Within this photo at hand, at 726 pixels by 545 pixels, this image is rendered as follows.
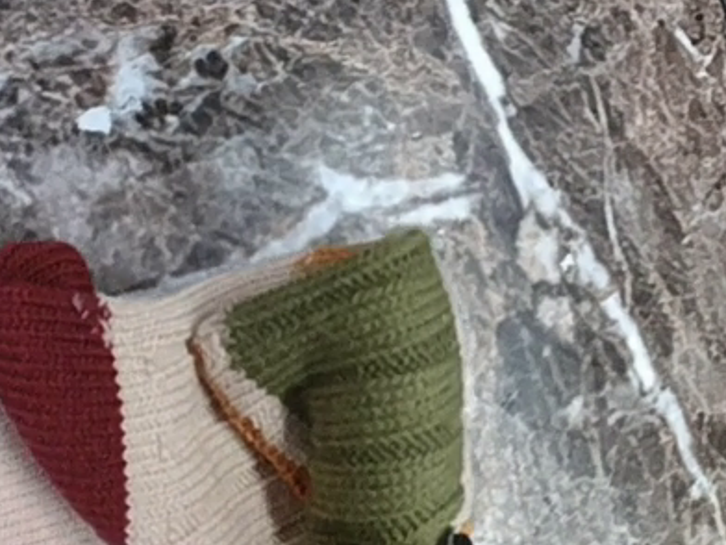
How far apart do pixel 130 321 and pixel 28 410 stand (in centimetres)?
2.0

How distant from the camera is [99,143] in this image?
10.0 cm

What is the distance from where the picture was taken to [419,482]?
0.085m

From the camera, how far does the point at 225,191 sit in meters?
0.106

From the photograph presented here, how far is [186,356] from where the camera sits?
0.307 feet

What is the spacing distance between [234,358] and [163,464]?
19 mm

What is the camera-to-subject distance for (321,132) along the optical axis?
0.113 meters

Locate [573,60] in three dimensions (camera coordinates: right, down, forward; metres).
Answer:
(0.049, -0.049, 0.136)

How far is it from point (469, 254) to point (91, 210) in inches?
2.72

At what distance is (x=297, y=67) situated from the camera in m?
0.113

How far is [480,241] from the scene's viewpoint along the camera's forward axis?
4.78 inches

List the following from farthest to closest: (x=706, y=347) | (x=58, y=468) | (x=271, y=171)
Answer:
(x=706, y=347) > (x=271, y=171) > (x=58, y=468)

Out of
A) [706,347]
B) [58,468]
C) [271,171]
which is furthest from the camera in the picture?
[706,347]

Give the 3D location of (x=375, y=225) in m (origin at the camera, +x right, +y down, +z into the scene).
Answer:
(0.002, -0.009, 0.115)

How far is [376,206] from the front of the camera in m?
0.115

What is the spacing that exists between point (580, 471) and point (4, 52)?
0.137 metres

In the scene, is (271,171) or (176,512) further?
(271,171)

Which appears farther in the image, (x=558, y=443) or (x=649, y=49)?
(x=649, y=49)

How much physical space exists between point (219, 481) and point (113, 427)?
1.9cm

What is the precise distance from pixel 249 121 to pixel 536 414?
78 millimetres

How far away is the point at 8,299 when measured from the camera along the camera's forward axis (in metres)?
0.079

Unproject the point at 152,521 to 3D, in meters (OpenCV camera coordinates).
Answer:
(-0.031, 0.037, 0.086)

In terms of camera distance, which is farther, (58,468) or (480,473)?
(480,473)
